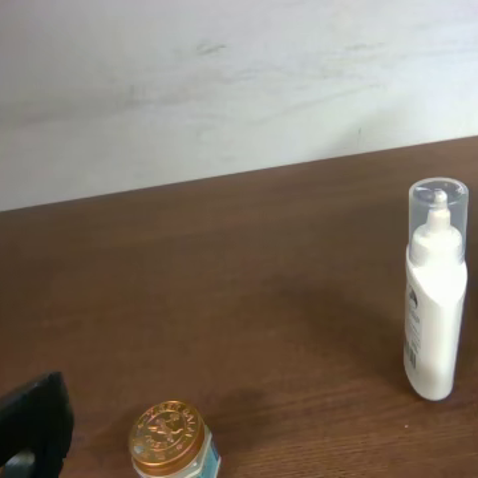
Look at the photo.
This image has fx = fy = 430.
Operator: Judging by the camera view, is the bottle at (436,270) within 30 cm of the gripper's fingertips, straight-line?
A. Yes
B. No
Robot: A.
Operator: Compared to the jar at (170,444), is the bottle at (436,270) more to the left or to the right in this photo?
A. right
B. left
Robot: A.
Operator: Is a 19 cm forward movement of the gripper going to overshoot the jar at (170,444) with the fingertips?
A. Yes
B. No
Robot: A.
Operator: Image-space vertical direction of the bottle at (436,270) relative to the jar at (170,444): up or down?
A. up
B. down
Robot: A.
